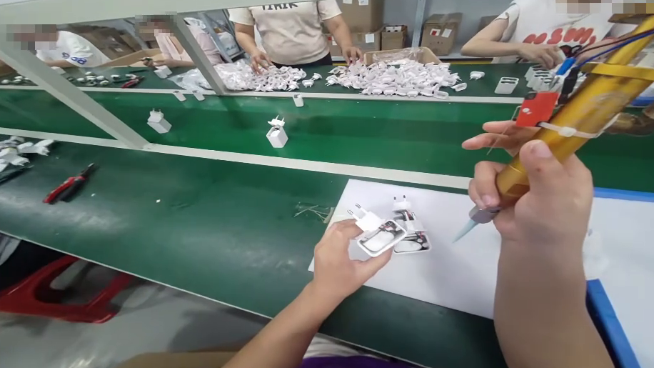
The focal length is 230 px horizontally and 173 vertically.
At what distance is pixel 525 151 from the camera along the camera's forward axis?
0.130 m

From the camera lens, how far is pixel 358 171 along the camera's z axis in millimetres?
533

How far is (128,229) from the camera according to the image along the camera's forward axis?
1.763 ft

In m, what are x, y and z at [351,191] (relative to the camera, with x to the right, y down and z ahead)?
(0.053, 0.018, 0.487)

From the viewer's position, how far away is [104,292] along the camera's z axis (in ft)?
4.085

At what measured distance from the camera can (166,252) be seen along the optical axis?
0.482 metres

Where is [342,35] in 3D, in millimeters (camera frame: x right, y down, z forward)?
(66, -833, 893)

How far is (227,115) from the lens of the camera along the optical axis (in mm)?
997

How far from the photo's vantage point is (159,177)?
0.642 m

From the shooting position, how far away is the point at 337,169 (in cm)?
55.5

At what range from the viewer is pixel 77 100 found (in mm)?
557

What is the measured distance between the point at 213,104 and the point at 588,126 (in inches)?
45.99

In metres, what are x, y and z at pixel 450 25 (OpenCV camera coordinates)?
(1.220, -2.078, 2.014)

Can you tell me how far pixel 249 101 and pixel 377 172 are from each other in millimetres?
763

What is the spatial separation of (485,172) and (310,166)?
445 millimetres

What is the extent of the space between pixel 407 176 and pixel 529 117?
0.339 meters

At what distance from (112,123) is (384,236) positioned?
0.801 m

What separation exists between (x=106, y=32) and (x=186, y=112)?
460.0 centimetres
